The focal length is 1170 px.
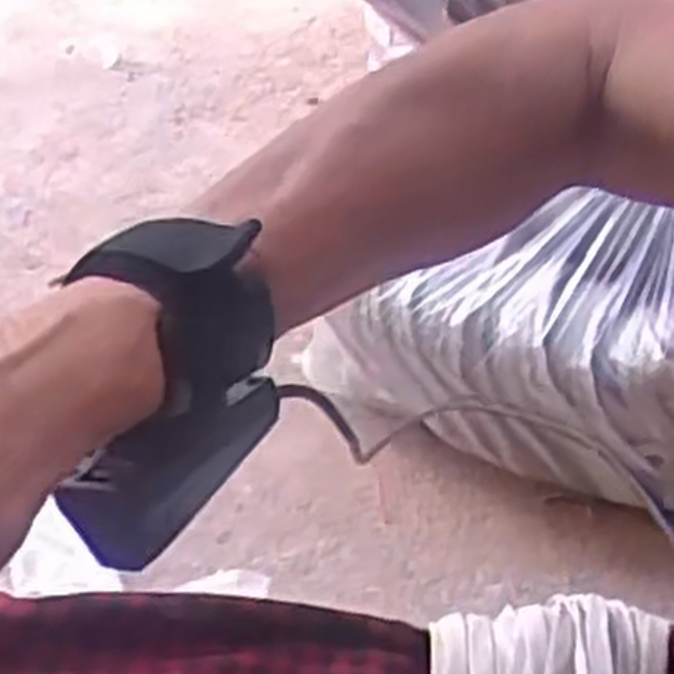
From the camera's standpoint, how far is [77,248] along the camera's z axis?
1.33m

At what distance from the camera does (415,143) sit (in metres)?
0.34

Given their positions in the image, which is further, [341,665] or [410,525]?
[410,525]

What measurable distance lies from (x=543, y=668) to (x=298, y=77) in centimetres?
123.9

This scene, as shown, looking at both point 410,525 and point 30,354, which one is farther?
point 410,525

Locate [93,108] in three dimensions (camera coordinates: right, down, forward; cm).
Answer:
(-31.3, -29.5, 151.4)

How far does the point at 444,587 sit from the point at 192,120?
779 mm

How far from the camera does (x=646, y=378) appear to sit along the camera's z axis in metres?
0.81

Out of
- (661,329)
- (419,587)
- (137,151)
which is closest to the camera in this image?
(661,329)

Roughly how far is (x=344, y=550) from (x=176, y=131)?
2.291ft

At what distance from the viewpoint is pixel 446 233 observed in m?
0.37

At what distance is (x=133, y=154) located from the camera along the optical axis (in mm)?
1434

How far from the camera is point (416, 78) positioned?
34.4 centimetres

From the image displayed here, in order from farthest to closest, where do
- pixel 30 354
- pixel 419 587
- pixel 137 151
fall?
pixel 137 151 → pixel 419 587 → pixel 30 354

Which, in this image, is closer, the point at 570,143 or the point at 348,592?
the point at 570,143

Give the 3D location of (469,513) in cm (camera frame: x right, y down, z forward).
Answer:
(10.9, 14.5, 96.6)

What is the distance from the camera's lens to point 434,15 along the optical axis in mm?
899

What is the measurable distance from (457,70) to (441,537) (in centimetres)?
65.3

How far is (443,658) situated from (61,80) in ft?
4.36

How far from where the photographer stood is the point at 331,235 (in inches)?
12.89

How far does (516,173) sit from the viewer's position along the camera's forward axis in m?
0.36

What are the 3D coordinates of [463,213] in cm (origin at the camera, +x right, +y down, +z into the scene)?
(4.0, -3.9, 36.2)

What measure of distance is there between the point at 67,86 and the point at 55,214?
29.7 centimetres
